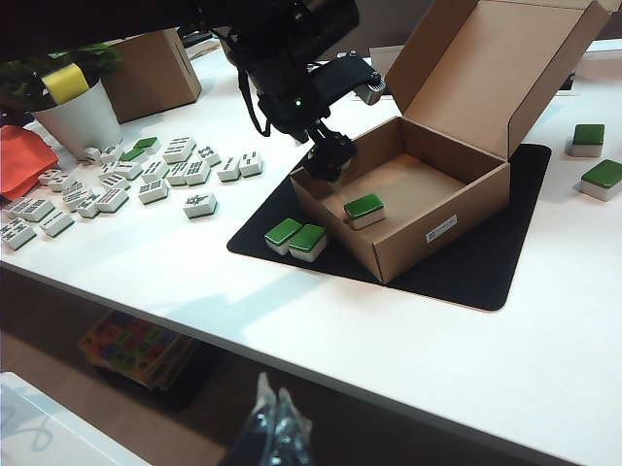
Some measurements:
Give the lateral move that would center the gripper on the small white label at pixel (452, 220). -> 15.1 cm right.
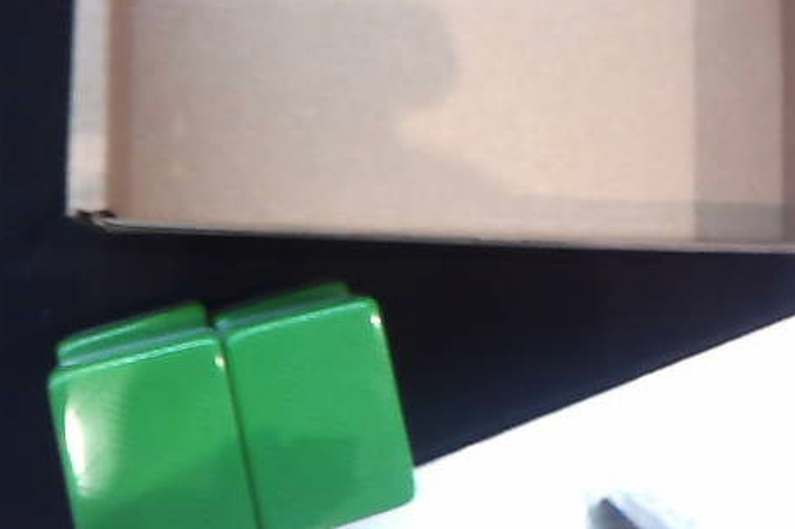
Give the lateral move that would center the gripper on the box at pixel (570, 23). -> 7.1 cm right.
